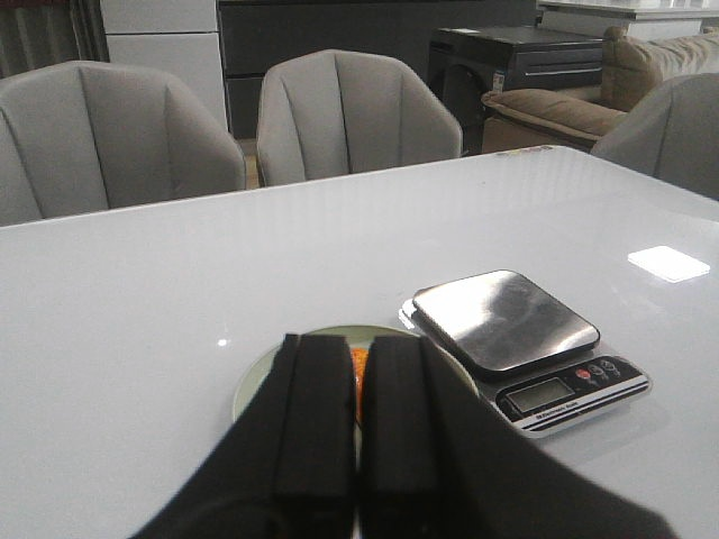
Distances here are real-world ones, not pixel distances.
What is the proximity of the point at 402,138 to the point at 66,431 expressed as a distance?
0.996 m

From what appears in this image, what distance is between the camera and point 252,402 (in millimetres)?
90

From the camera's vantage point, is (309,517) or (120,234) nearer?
(309,517)

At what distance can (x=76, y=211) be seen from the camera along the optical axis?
1.064m

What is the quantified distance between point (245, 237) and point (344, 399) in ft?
2.284

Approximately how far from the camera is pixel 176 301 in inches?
24.50

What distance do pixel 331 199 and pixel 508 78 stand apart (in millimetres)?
1384

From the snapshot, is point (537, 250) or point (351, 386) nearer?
point (351, 386)

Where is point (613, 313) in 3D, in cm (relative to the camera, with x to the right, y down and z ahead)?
(27.8, 7.6, 60.9)

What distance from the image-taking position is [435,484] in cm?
7.8

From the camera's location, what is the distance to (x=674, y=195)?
916 mm

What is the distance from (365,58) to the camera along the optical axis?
1.300 m

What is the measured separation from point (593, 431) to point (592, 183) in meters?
0.612

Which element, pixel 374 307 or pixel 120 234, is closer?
pixel 374 307

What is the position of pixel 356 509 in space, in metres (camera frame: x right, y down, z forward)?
(-0.001, 0.040, 0.083)

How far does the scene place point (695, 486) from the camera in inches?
16.06

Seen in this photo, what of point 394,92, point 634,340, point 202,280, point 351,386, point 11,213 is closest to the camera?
point 351,386

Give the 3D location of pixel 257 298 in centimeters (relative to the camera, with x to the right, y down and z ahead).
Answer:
(-11.8, 6.1, 63.1)

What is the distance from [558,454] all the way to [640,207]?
573 mm

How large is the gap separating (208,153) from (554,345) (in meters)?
0.802

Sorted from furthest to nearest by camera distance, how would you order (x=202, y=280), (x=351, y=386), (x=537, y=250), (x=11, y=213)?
(x=11, y=213)
(x=537, y=250)
(x=202, y=280)
(x=351, y=386)

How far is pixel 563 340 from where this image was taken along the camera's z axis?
1.648ft

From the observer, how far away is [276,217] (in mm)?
830
